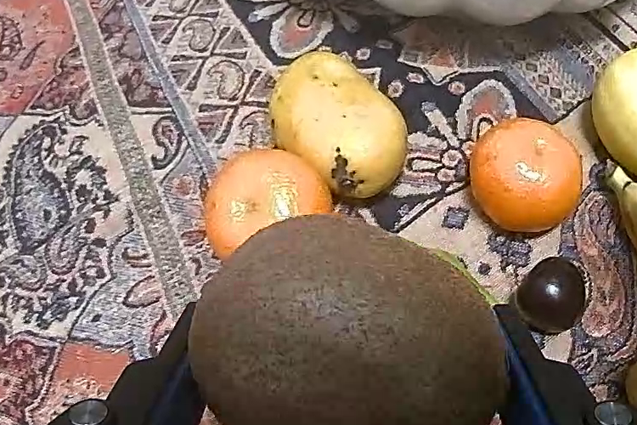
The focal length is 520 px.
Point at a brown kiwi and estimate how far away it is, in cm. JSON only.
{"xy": [344, 351], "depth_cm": 7.9}
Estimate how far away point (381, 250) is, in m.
0.09
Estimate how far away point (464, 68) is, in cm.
26.1
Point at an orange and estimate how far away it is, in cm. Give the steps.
Location: (523, 163)
Edge pixels: (525, 118), (525, 232)
Apparent span = 232 − 118 = 114 px
Physical span ≈ 4.4 cm
Depth = focal length × physical span ÷ apparent span = 520 × 4.4 ÷ 114 = 20.1 cm
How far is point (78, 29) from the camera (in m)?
0.28
